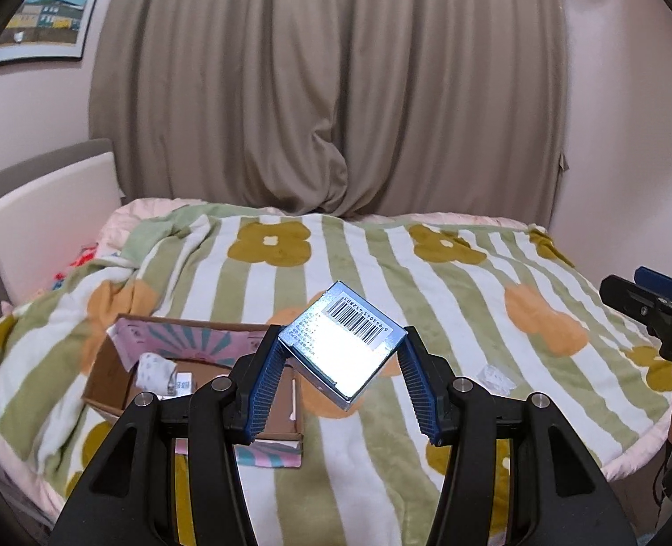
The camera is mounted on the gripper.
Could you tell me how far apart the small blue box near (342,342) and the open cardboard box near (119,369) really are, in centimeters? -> 43.9
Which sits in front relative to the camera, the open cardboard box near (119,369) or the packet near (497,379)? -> open cardboard box
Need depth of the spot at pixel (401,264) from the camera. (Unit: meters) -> 0.750
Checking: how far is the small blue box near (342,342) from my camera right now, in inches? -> 3.9
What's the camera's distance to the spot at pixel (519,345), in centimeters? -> 49.0
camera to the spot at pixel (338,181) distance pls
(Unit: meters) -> 0.978
